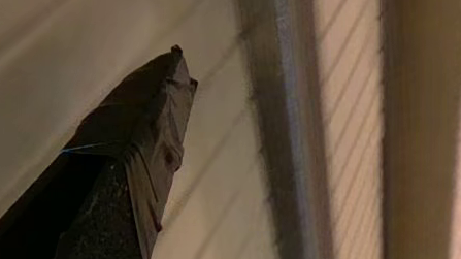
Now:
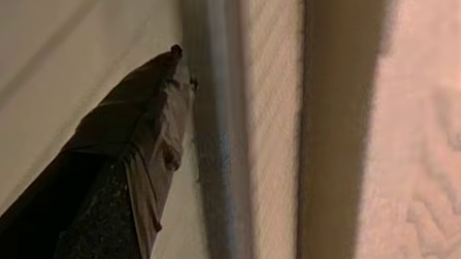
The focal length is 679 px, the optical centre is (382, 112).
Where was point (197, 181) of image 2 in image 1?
[268, 196]
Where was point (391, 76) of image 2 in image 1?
out of view
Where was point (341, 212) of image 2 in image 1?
[431, 255]
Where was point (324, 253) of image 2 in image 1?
out of view
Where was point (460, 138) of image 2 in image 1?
out of view
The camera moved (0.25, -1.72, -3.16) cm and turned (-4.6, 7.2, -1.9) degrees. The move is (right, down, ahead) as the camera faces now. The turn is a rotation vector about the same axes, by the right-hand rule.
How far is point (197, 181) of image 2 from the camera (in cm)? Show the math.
In image 1: (268, 196)
Lens distortion: small
Corrected for the turn = (268, 196) rotated by (4.6, -7.2, 1.9) degrees = (177, 137)
Parallax in y = 137 - 181 = -44 px
Pixels from centre = 137 - 112 = 25 px
Depth = (focal length × move down - pixels from centre × move ahead) / parallax = (679 × (-1.72) - 25 × (-3.16)) / (-44) = (-1167.88 - (-79)) / (-44) = -1088.88 / (-44) = 24.7 cm
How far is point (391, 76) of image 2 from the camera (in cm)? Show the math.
In image 1: out of view, so can't triangulate
Depth by eye ≈ 55.7 cm
